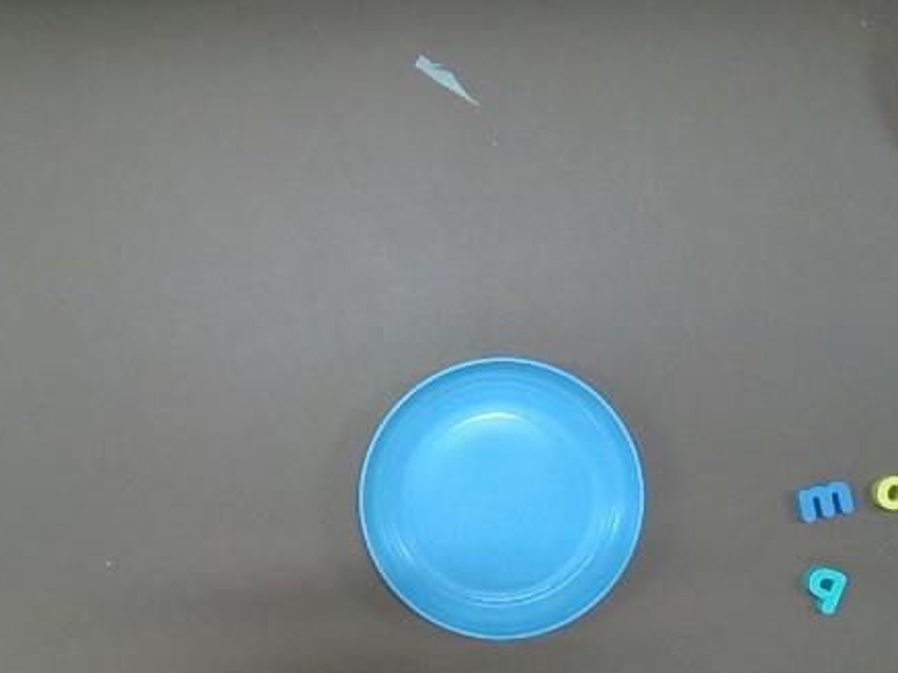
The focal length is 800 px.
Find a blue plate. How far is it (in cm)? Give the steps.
Position in the image: (501, 495)
Edges: (359, 498), (642, 498)
Size in the image = 642 − 359 = 283 px
Actual size ≈ 19.7 cm
Depth = focal length × actual size / size in the image = 800 × 19.7 / 283 = 55.7 cm
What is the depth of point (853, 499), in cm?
56.8
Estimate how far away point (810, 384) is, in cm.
56.6
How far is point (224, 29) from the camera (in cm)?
56.6
